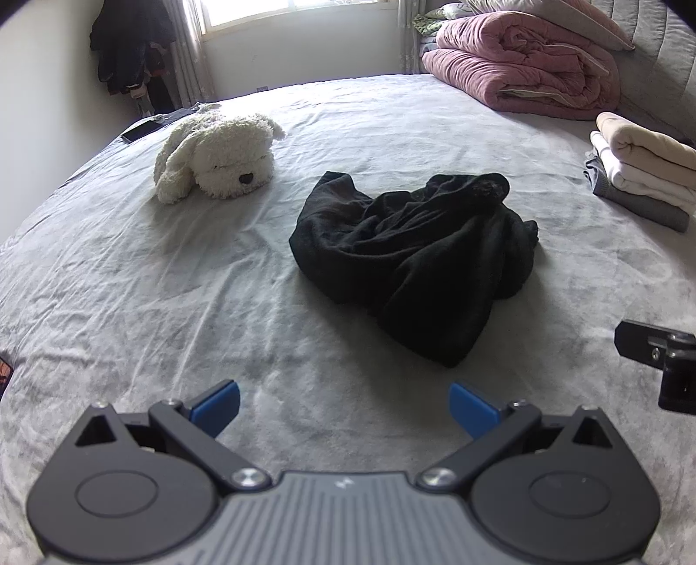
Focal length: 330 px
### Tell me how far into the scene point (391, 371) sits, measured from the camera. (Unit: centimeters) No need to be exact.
21 centimetres

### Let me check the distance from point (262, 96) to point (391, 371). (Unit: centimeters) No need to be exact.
128 centimetres

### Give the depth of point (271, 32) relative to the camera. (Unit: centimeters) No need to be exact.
166 centimetres

